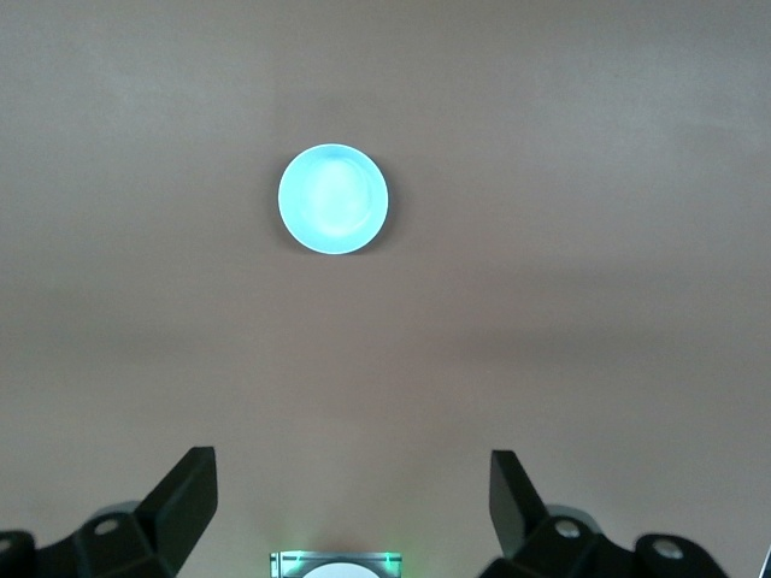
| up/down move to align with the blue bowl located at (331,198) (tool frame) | 0.124 m up. |
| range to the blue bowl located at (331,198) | 0.551 m. |
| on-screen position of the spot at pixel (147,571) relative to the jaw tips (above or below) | Below. |
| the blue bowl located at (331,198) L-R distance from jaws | 0.052 m left. |
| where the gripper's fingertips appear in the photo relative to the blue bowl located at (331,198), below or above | Below. |
